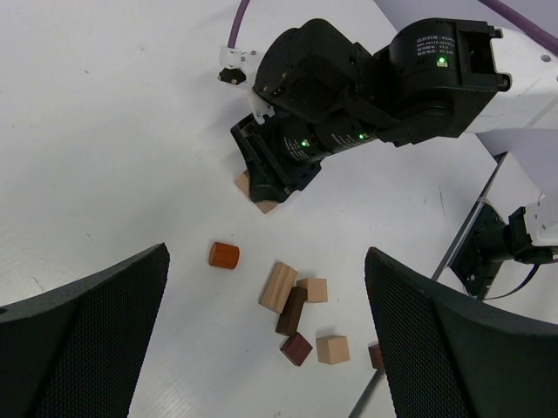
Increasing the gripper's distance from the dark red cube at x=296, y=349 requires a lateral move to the left.
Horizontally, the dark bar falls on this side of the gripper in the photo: right
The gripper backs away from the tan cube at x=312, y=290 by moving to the left.
